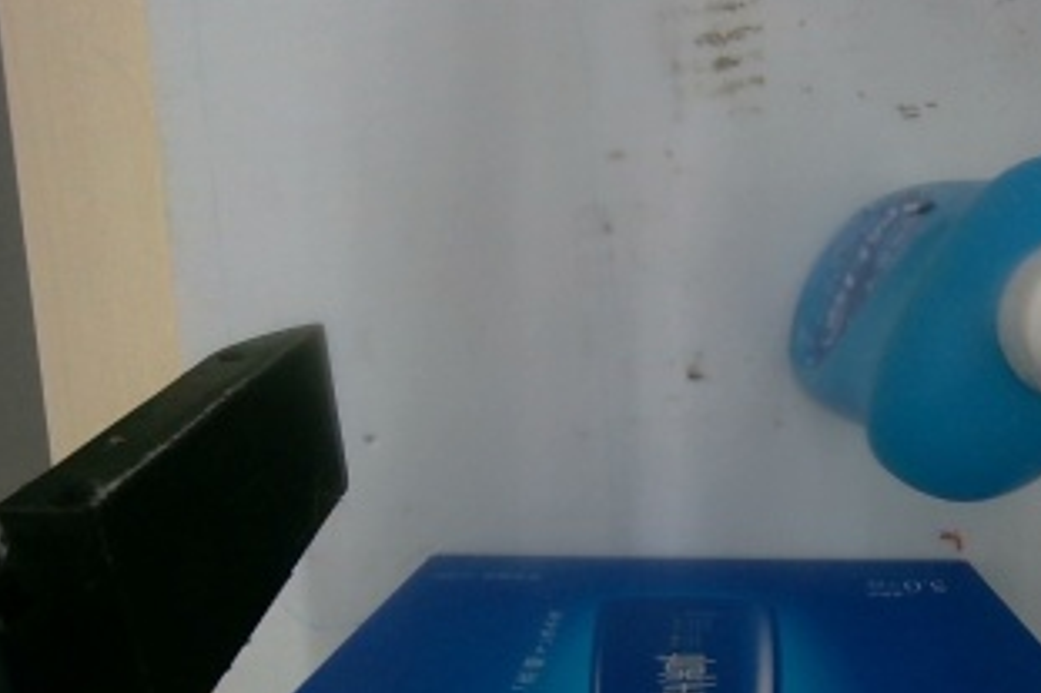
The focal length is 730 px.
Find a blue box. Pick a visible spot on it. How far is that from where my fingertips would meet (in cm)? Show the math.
Where the fingertips would meet: pixel (684, 373), depth: about 11.4 cm
Blue box: pixel (510, 641), depth: about 25.7 cm
Forward = object depth - fingertip depth = 25.7 - 11.4 = 14.3 cm
Right of the fingertips: about -5.0 cm
Down from the fingertips: about 10.5 cm
Total distance = sqrt(forward^2 + right^2 + down^2) = sqrt(14.3^2 + (-5.0)^2 + 10.5^2) = 18.4 cm
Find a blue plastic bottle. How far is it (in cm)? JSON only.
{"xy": [895, 349], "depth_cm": 16.8}
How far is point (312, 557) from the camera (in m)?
0.347
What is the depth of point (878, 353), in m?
0.176
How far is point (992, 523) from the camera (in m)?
0.316
